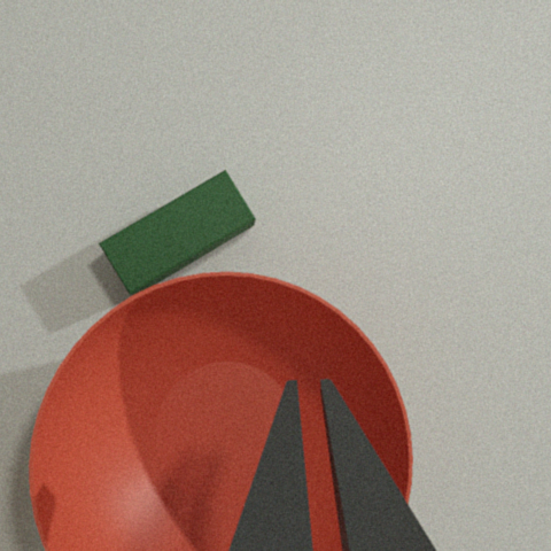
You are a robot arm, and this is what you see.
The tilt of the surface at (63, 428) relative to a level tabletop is 69 degrees.
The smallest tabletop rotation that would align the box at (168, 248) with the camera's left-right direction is 32 degrees.
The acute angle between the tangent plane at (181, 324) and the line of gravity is 41 degrees.
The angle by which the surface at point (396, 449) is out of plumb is 10 degrees.
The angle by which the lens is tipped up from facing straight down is 6 degrees.
